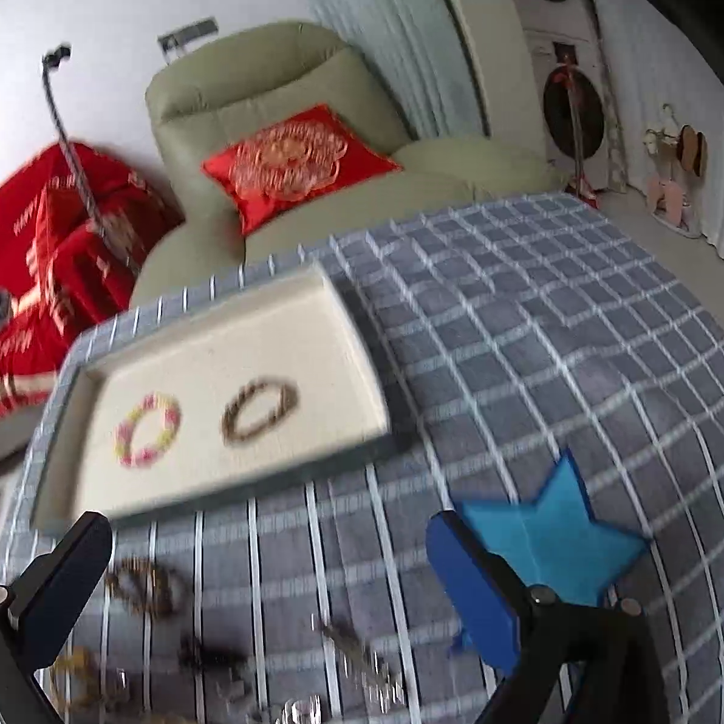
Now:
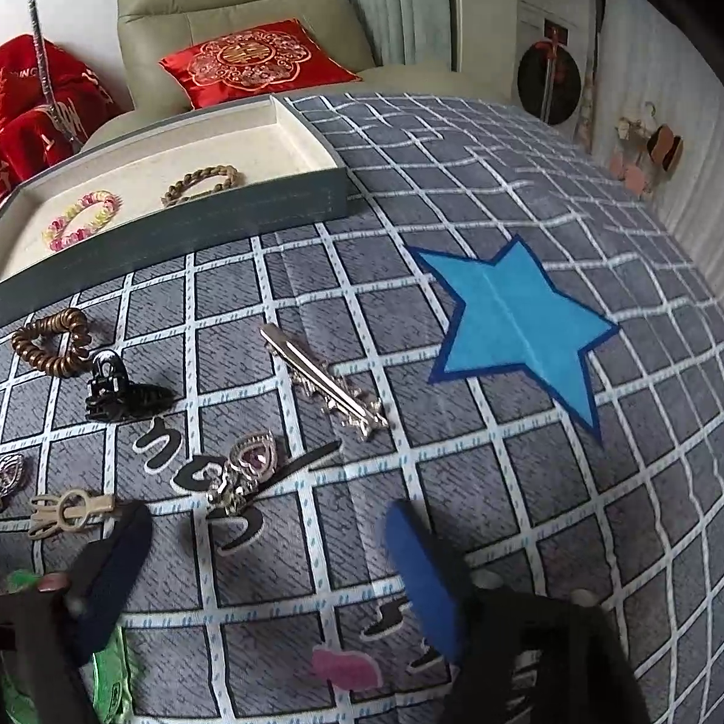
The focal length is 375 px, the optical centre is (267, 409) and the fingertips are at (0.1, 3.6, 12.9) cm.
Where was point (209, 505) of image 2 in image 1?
out of view
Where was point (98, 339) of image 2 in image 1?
[179, 589]
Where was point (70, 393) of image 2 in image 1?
[161, 633]
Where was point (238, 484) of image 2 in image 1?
out of view
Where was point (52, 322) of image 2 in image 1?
[137, 566]
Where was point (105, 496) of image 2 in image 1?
out of view
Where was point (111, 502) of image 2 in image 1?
out of view
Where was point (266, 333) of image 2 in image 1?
[318, 623]
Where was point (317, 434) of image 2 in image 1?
[352, 701]
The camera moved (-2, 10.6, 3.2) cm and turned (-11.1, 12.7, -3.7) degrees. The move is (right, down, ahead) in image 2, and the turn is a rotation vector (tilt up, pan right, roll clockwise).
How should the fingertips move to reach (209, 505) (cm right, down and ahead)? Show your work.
In image 1: out of view, so can't triangulate
Depth ≈ 13.4 cm
Right of the camera = (x - centre x) · depth / focal length = (209 - 267) · 13.4 / 375 = -2.1 cm
Down from the camera = (y - centre y) · depth / focal length = (505 - 409) · 13.4 / 375 = 3.4 cm
Offset = (right, down, depth) - fingertips = (-2.1, 3.4, 13.4) - (0.1, 3.6, 12.9) = (-2.2, -0.2, 0.5) cm
Between the fingers? maybe
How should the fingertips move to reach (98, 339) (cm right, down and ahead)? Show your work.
In image 1: (179, 589)
Lens distortion: too large to triangulate
Depth ≈ 18.5 cm
Right of the camera ≈ -9.1 cm
Down from the camera ≈ -3.8 cm
Offset = (right, down, depth) - fingertips = (-9.1, -3.8, 18.5) - (0.1, 3.6, 12.9) = (-9.2, -7.4, 5.6) cm
Between the fingers? no
